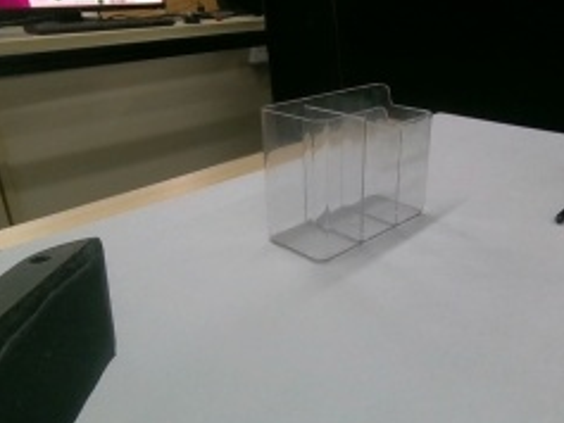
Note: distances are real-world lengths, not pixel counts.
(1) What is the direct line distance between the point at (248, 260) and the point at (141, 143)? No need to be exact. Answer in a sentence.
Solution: That's roughly 56 inches.
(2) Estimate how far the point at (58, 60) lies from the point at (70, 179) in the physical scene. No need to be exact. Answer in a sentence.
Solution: That's roughly 22 inches.
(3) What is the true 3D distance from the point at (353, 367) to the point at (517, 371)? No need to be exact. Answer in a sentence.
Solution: My estimate is 3 inches.
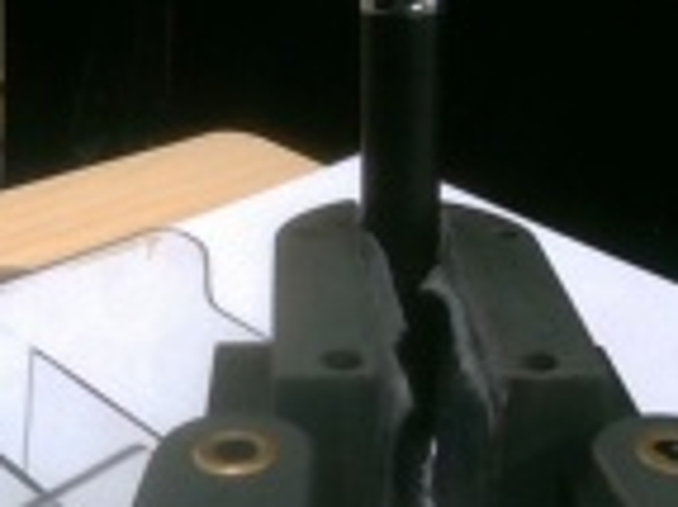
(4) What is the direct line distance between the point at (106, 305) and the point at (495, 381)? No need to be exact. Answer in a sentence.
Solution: That's roughly 7 inches.
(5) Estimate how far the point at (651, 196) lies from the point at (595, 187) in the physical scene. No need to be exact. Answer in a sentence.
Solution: That's roughly 3 inches.
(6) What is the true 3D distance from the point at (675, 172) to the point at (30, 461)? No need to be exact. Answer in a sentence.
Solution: My estimate is 40 inches.
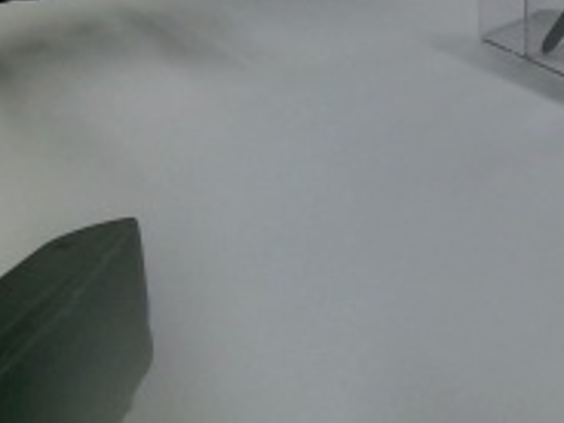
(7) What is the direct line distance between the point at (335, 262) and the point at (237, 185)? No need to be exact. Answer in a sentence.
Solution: That's roughly 3 inches.
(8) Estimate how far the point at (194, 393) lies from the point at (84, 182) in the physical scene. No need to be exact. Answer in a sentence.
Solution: That's roughly 6 inches.
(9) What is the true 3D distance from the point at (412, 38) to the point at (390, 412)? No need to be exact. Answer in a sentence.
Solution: My estimate is 10 inches.
